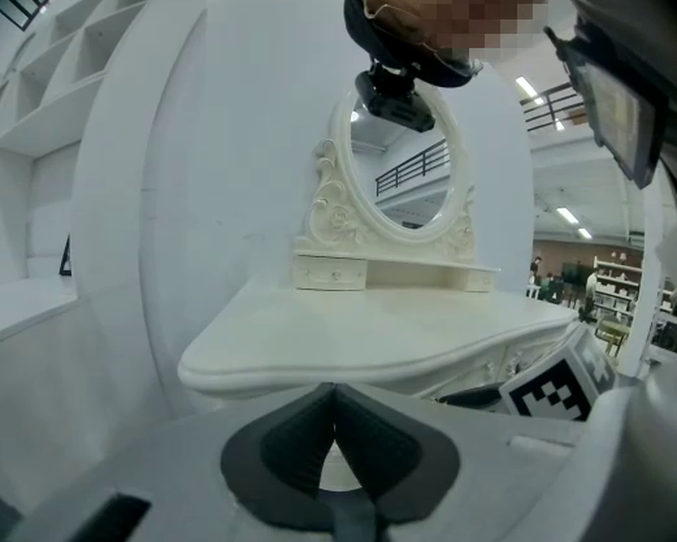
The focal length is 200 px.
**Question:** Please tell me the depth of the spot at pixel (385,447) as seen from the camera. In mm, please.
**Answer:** Close to 60mm.

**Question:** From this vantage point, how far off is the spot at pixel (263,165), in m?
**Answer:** That's 0.519m.

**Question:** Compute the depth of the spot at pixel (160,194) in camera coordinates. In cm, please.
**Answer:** Approximately 44.3cm.

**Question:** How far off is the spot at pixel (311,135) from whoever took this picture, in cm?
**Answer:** The camera is 54.3cm from the spot at pixel (311,135).

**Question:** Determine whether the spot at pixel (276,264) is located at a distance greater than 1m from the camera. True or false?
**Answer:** false

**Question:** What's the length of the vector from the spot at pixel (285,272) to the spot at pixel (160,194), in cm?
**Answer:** That's roughly 45.1cm.

